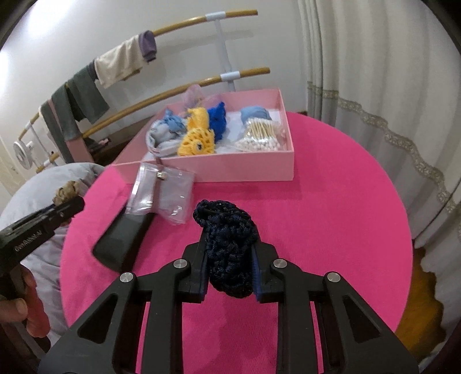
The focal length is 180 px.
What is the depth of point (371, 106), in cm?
74.5
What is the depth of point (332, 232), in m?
0.161
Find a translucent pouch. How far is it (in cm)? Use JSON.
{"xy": [162, 190], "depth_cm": 20.1}
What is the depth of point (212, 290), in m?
0.147
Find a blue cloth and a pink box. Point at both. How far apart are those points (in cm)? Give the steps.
Blue cloth: at (248, 112), depth ≈ 30.0 cm
Pink box: at (244, 167), depth ≈ 21.6 cm
Difference in the image plane ≈ 11.0 cm
Depth difference = 30.0 - 21.6 = 8.4 cm
Distance = sqrt(difference in the image plane^2 + depth difference^2) = sqrt(11.0^2 + 8.4^2) = 13.8 cm
